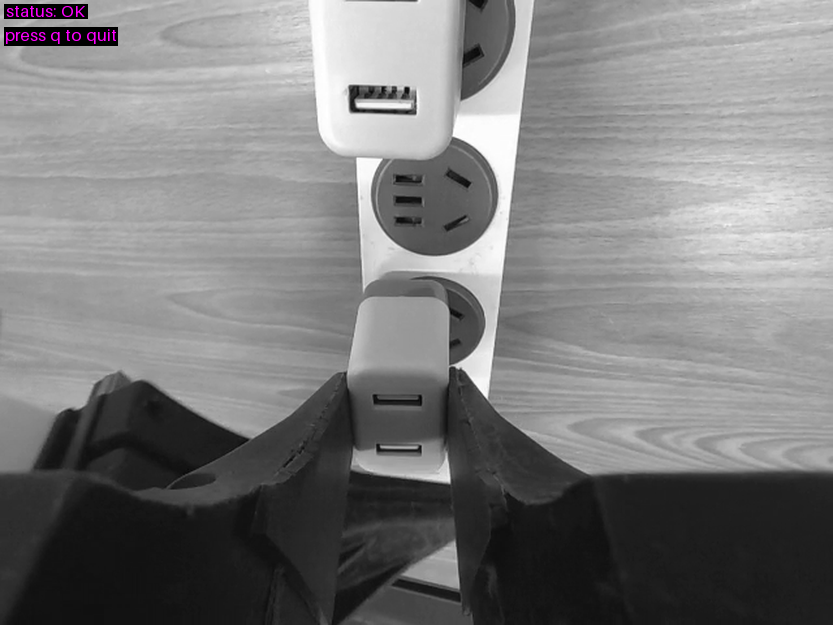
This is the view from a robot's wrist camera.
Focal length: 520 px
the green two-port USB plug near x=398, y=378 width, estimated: 0.025 meters
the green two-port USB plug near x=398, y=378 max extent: 0.055 meters
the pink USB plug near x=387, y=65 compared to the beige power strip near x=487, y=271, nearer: The pink USB plug
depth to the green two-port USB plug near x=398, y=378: 0.126 meters
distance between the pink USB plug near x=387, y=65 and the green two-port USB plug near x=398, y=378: 0.070 meters
